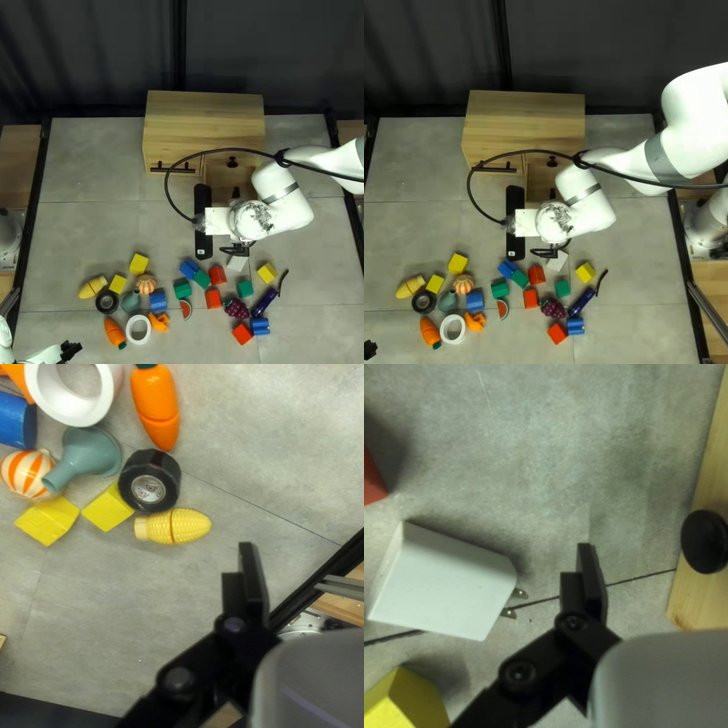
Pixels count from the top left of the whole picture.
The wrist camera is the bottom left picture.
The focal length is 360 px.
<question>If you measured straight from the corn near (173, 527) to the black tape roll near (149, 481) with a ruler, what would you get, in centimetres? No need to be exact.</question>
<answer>roughly 5 cm</answer>
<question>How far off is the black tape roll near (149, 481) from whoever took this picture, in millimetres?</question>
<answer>roughly 329 mm</answer>
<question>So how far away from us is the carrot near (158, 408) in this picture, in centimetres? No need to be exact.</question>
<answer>roughly 28 cm</answer>
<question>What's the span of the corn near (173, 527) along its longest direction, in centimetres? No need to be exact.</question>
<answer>roughly 8 cm</answer>
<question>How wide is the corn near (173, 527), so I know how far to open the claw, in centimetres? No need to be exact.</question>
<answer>roughly 4 cm</answer>
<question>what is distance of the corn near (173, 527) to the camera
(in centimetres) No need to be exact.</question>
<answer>roughly 36 cm</answer>
